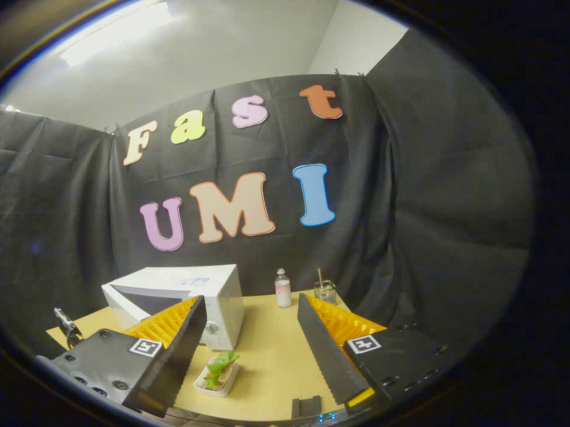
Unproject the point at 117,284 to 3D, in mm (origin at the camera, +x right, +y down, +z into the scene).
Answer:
(-521, 263, 391)

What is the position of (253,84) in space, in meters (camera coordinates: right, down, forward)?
(-0.148, -0.907, 0.911)

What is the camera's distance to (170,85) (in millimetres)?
926

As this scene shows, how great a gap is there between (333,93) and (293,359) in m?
1.378

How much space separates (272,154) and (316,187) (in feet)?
0.889

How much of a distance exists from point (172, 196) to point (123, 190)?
418 mm

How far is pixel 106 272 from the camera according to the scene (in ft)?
2.394

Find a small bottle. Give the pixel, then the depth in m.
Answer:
(282, 289), 0.736 m

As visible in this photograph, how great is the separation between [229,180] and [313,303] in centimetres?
83.3

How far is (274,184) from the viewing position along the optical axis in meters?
0.874

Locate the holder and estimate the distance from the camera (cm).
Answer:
(325,290), 71.2 cm

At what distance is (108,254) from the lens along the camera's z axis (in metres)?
0.787

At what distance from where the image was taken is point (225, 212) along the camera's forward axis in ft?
2.812

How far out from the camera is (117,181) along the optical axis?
0.853 meters

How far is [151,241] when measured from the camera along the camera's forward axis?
33.19 inches

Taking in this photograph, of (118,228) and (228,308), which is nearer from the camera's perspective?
(228,308)

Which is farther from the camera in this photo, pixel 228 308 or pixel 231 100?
pixel 231 100

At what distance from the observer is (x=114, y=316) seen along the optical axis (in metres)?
0.482

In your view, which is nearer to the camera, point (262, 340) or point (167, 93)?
point (262, 340)
